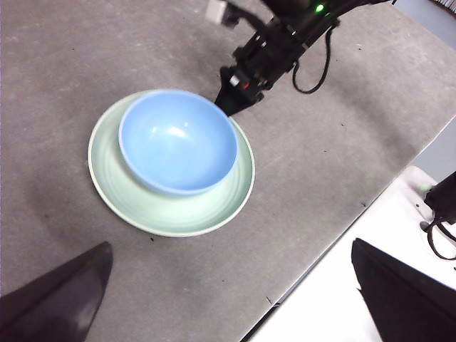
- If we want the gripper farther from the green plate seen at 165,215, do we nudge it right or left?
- right
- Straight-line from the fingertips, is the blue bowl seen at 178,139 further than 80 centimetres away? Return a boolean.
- false
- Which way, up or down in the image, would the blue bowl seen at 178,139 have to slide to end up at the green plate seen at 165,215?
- down
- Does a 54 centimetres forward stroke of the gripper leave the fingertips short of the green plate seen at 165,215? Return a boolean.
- false
